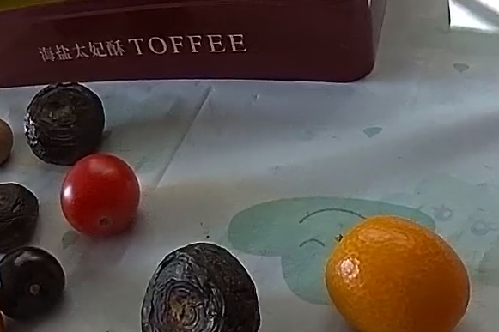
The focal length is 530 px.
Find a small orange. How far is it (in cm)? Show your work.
Pixel: (397, 282)
Endpoints: (338, 239), (456, 327)
Apparent size = sqrt((456 - 338)^2 + (327 - 239)^2) = 147 px
Actual size: about 4.1 cm
Distance from the camera = focal length * actual size / apparent size = 530 * 4.1 / 147 = 14.8 cm
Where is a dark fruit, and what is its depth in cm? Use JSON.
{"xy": [198, 313], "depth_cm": 14.1}
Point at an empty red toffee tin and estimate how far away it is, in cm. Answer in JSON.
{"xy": [192, 38], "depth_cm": 22.7}
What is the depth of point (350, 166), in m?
0.202
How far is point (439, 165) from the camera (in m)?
0.200
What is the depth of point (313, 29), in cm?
21.5
